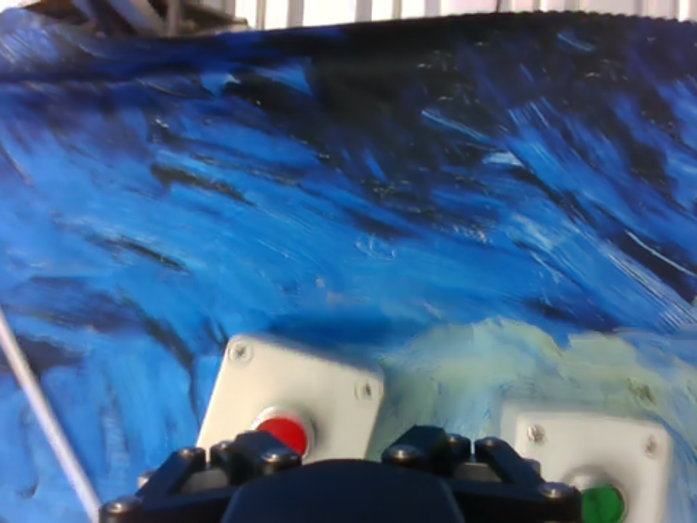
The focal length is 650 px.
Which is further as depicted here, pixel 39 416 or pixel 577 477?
pixel 39 416

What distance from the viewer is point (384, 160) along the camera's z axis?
14.84 inches

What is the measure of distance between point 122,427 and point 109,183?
14.1 centimetres

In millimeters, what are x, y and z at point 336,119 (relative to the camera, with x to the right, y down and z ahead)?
(-7, -82, 379)

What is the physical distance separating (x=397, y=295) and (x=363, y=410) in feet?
0.32

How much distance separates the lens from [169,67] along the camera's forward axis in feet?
1.23

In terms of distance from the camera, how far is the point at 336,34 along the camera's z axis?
368 millimetres

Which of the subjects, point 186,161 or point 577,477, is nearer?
point 577,477

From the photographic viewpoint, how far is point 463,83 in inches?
14.81

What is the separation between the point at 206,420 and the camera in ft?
0.98

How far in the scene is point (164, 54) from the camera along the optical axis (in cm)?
35.8

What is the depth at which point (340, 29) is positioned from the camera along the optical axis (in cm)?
36.9

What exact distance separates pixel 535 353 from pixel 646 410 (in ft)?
0.23

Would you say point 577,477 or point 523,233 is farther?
point 523,233

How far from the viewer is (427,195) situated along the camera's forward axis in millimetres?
375

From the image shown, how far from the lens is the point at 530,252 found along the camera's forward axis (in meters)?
0.37

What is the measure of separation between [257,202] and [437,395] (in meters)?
0.15

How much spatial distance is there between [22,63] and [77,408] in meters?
0.19

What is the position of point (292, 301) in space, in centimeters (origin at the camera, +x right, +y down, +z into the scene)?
(-3.2, 2.3, 37.6)

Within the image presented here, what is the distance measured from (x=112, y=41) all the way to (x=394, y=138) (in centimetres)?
16.0

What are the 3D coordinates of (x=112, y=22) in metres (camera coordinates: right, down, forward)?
(-0.124, -0.126, 0.347)
